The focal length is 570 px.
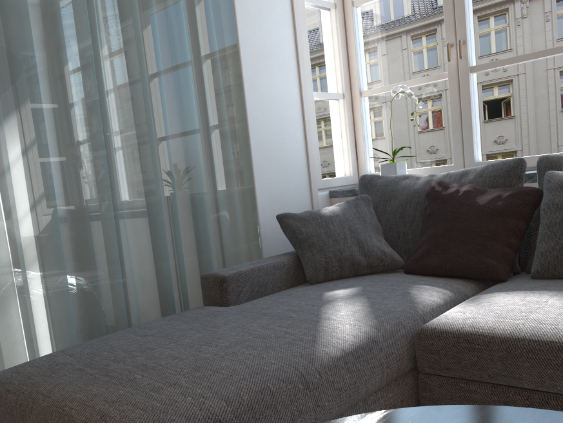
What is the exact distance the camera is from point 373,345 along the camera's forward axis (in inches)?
65.6

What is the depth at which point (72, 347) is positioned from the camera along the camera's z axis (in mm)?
1845

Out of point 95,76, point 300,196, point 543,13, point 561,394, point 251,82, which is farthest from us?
point 543,13

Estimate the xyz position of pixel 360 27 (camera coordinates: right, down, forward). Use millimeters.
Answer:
(5279, -12232, 39502)

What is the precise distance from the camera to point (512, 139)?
5778 cm

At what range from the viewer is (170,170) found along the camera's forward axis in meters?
2.55

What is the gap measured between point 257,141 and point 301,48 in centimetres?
66

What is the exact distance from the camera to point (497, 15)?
188 ft

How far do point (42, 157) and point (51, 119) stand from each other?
0.50 ft

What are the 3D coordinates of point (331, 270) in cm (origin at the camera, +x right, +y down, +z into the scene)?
(22, 26, 250)

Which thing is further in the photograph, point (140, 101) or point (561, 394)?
point (140, 101)

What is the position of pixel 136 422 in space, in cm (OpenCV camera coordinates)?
(-32, 46, 120)

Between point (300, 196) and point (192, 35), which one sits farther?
point (300, 196)

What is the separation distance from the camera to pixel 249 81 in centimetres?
296

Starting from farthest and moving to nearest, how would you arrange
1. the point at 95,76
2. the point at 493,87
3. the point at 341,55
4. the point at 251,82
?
the point at 493,87
the point at 341,55
the point at 251,82
the point at 95,76

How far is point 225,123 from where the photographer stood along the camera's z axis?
2.82 metres

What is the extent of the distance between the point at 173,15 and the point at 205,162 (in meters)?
0.66

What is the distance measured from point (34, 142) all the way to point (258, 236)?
1229 mm

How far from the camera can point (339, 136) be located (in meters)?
39.4

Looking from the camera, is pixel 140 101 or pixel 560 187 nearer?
pixel 560 187

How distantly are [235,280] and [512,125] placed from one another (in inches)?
2381

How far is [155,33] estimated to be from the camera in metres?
2.54

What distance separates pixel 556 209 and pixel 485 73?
6132 cm
